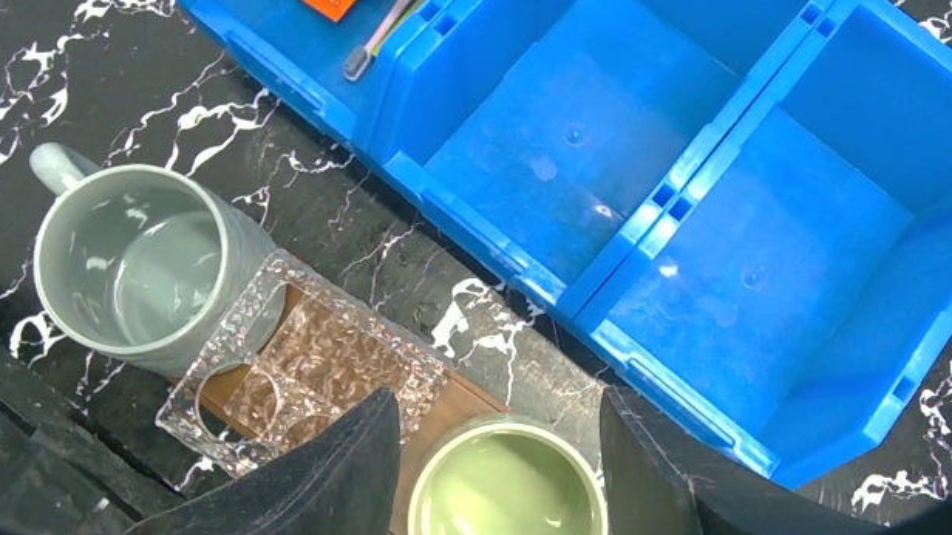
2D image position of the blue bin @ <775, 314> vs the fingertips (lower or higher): higher
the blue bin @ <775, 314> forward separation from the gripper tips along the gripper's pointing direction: 20 centimetres
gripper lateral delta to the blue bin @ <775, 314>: 19 centimetres to the right
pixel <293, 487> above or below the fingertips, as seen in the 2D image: below
